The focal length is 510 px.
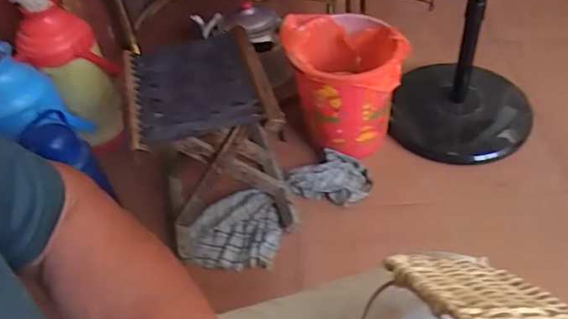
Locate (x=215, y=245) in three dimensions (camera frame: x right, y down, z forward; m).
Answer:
(-0.134, 0.172, 1.047)

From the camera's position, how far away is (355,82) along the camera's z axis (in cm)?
99.9

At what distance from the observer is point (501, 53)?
155.5 centimetres

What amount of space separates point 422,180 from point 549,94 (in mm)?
690

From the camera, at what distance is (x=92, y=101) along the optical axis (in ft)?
3.714

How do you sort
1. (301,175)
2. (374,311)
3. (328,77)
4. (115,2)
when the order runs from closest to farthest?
(374,311)
(328,77)
(301,175)
(115,2)

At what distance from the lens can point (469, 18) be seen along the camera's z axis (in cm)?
107.4

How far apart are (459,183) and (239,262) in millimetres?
521

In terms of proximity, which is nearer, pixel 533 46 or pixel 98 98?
pixel 98 98

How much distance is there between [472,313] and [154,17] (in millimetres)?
1493

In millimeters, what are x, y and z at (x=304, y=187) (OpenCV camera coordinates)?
(45, 60, 1104)

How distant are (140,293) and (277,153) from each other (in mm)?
846

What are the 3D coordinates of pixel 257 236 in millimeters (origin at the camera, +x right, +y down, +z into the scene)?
(-51, 156, 1051)

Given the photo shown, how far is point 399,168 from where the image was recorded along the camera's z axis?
3.838ft

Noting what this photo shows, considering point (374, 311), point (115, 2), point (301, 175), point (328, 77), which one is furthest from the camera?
point (115, 2)

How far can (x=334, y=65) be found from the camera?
3.731 feet

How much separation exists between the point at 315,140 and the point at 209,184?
0.288 m

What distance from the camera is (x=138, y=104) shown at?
0.906 m

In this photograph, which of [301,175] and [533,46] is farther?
[533,46]

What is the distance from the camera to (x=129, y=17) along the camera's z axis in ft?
4.736

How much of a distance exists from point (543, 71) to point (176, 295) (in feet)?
4.954

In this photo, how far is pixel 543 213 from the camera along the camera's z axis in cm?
101.3
